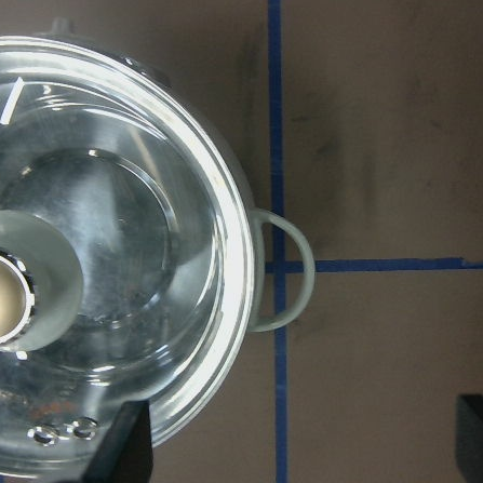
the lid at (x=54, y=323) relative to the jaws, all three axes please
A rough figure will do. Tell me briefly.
Should be 0.12 meters left, 0.00 meters up and 0.09 meters forward.
